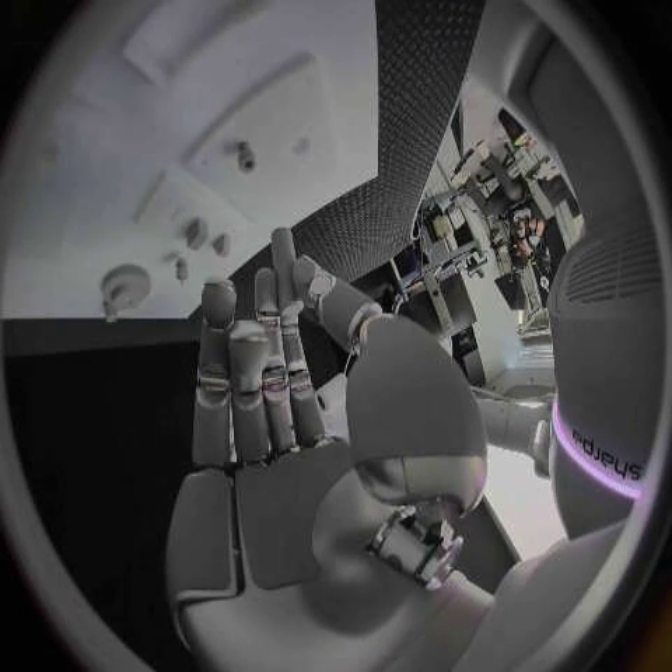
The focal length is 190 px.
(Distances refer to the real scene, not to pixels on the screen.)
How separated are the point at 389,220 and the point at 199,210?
0.357m

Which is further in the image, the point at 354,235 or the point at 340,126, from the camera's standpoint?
the point at 354,235

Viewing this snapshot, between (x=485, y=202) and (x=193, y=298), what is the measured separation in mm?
3230

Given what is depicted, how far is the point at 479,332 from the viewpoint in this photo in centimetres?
261.7

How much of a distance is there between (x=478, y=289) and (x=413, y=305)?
2258 millimetres

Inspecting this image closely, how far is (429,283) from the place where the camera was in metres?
1.128

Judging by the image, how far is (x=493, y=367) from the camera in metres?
2.610

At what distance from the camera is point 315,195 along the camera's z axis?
207mm

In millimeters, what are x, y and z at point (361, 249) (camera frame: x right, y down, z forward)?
(79, -171, 452)

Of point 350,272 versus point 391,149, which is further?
point 350,272

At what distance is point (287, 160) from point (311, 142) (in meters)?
0.026

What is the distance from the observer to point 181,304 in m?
0.250

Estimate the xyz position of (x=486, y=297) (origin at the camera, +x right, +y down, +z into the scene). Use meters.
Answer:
(2.576, -0.485, 2.448)

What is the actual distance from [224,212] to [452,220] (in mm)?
3063

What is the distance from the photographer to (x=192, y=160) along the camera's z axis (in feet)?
0.310

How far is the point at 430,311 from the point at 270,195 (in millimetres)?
1250

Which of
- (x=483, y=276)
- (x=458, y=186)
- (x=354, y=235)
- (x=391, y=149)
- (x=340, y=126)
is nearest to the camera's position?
(x=340, y=126)

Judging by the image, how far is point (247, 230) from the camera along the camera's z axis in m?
0.201

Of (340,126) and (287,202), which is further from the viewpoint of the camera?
(287,202)

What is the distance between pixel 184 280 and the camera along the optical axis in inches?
6.52

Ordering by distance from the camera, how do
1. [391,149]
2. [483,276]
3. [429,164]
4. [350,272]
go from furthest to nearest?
[483,276] > [350,272] > [429,164] > [391,149]

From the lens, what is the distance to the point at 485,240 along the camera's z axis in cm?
218.9

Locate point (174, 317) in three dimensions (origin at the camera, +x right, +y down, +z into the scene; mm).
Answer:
(-280, -24, 265)
